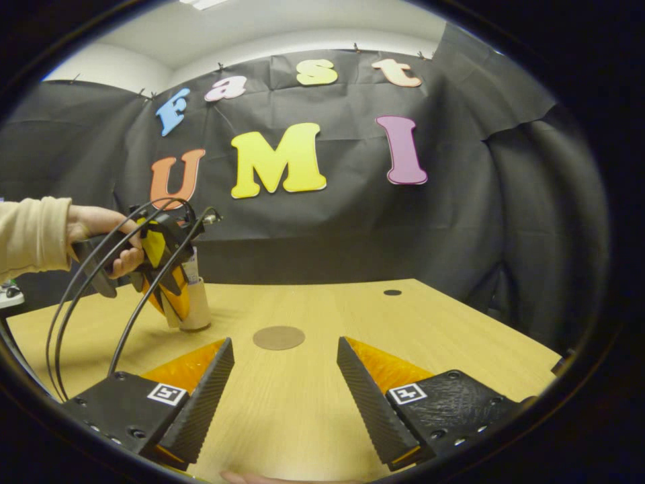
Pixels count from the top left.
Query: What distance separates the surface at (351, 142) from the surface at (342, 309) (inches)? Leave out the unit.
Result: 24.6
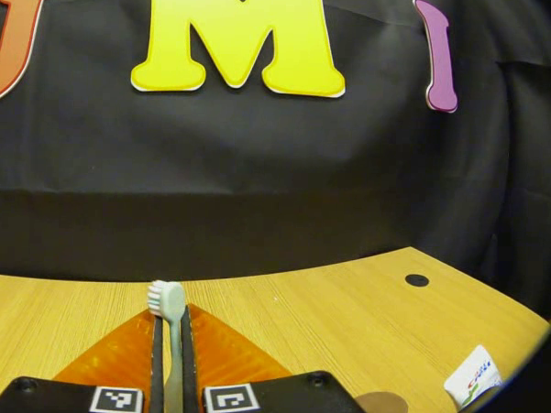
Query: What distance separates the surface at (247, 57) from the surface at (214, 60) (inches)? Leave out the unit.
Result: 2.1
